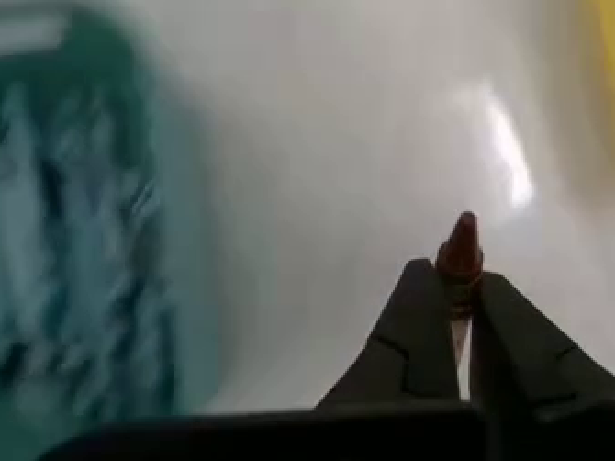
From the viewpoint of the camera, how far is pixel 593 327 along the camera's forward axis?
0.218 meters

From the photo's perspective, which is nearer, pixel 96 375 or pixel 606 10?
pixel 606 10

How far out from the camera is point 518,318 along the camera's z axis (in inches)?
3.08

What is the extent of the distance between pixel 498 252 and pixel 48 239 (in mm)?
175

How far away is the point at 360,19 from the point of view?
0.790 feet

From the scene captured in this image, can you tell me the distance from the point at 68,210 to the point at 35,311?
0.041 m

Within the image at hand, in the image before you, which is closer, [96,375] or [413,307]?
[413,307]

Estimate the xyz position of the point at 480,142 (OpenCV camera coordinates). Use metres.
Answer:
(0.070, -0.036, 0.230)

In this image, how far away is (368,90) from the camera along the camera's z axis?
0.239 m

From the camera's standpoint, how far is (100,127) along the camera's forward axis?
24.4 cm

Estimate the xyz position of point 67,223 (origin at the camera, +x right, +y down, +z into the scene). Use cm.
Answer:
(-9.1, -0.3, 24.4)

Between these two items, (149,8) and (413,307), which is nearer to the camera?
(413,307)

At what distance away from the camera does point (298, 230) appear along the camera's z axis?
0.794ft

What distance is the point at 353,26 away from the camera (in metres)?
0.241

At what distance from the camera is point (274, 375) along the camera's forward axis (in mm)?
242

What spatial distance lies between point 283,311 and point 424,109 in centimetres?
10.0

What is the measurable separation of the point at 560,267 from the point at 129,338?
170mm
